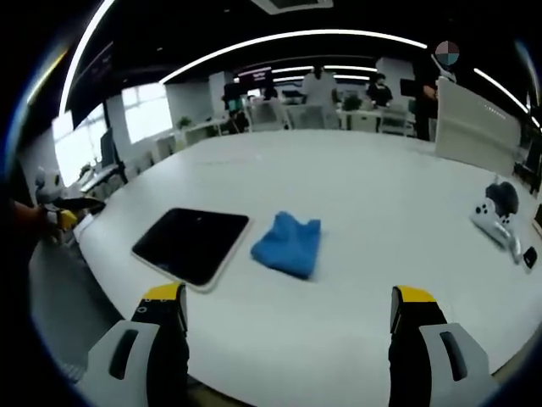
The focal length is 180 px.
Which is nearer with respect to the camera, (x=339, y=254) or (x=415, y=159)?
(x=339, y=254)

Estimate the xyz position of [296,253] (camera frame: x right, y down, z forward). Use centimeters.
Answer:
(2.0, 5.8, 22.1)

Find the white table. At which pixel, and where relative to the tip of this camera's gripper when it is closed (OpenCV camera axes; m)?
[364,186], offset (0.184, -0.104, 0.257)

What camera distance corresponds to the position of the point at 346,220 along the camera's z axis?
0.957 ft

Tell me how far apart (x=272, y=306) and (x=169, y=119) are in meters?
6.049

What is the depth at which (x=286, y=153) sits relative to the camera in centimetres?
65.9

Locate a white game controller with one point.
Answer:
[495, 222]

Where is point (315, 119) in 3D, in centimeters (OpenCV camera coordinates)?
(34.8, -88.3, 162.8)

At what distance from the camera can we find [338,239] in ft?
0.849

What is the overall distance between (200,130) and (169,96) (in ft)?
7.192

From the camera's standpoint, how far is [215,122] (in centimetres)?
371.1

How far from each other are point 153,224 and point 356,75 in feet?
19.178

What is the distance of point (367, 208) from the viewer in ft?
1.036

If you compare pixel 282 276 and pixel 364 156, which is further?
pixel 364 156

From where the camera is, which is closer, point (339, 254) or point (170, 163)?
point (339, 254)

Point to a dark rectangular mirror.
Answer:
[190,244]

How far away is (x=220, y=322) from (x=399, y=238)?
28.0 centimetres

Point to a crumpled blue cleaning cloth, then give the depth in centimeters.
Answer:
(288, 243), 24.1 centimeters

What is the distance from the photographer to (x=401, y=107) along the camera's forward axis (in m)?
2.859

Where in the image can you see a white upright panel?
(474,118)

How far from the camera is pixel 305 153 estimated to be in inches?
25.01

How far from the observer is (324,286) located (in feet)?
0.643
